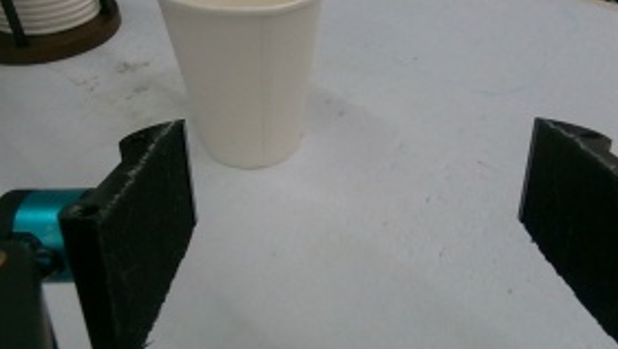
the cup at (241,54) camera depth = 20.1 cm
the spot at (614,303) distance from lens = 8.0 cm
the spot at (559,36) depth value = 36.9 cm
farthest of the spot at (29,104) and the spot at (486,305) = the spot at (29,104)
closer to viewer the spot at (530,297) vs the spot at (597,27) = the spot at (530,297)
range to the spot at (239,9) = 18.5 cm
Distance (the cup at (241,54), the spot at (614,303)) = 16.2 cm
